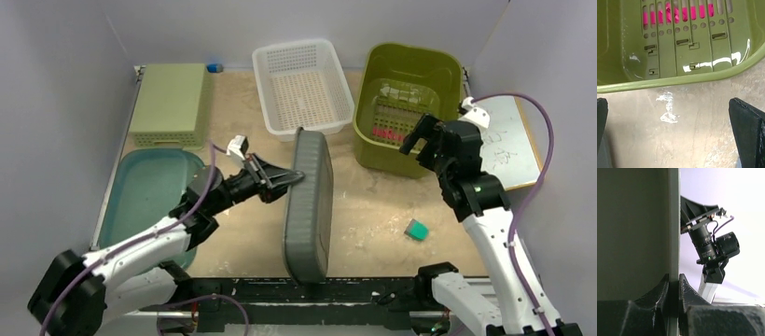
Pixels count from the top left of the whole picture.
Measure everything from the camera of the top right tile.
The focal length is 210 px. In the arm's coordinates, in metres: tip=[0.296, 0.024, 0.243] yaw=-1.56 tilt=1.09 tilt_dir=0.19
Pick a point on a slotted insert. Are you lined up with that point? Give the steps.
Slotted insert: at (682, 4)
Spot straight below the gripper: (711, 110)
Offset right in the image ≈ -0.041 m
Offset up in the image ≈ 0.194 m
Image right, in the arm's axes = (cos(yaw), sin(yaw)) = (cos(-1.56), sin(-1.56)) = (0.011, -1.000)
Image up, in the arm's axes = (-sin(yaw), cos(yaw)) = (1.000, 0.011)
Move = offset right × image right + offset up × image up = -0.041 × (0.011, -1.000) + 0.194 × (1.000, 0.011) = (0.194, 0.043) m
Goal = tip + move = (0.296, 0.024) + (0.194, 0.043) = (0.490, 0.067) m
Length of the move = √(0.194² + 0.043²) = 0.199 m
Lined up (within 0.02 m)? 0.199 ≥ 0.02, so no
